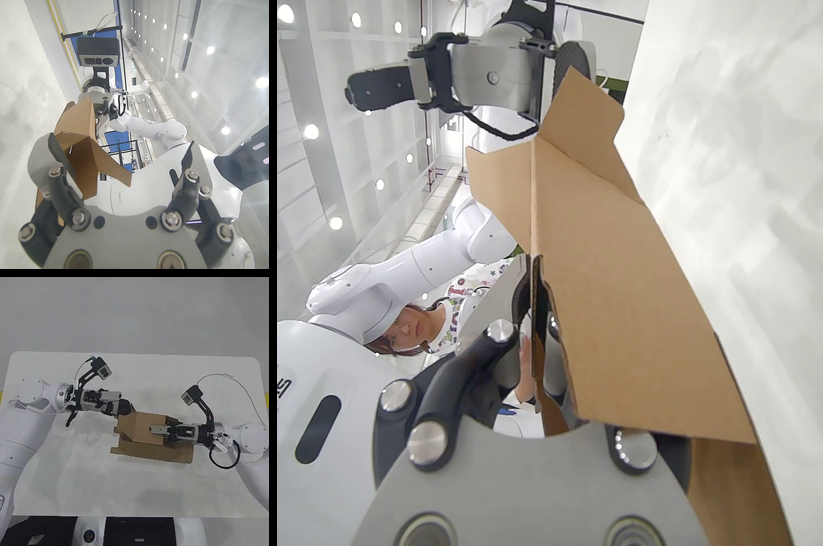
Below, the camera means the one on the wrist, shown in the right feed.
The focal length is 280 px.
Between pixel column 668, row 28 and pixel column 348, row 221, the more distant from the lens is pixel column 348, row 221.
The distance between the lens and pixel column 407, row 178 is 6.289 m.
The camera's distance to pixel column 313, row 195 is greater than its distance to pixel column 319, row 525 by 3.845 m.
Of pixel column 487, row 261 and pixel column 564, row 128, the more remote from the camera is pixel column 487, row 261.
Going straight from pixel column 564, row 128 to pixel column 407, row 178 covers 7.382 m.
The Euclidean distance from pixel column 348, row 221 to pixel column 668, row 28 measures 6.038 m.
